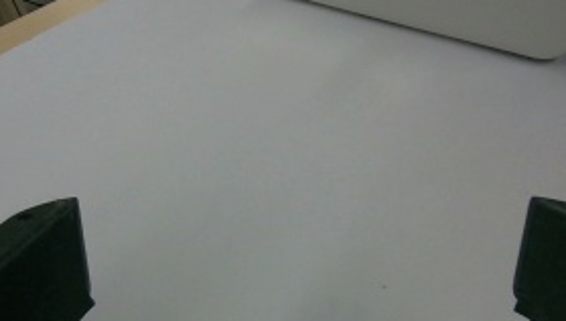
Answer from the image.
(1) Taking 4.3 inches as the threshold, is the spot at pixel [477, 246] beyond it from the camera?
Solution: yes
(2) what depth is the spot at pixel [416, 43] at
Use inches. A rough figure will do.
Solution: 14 inches
(3) Relative to the camera, is the spot at pixel [345, 214] nearer than the spot at pixel [128, 27]?
Solution: yes
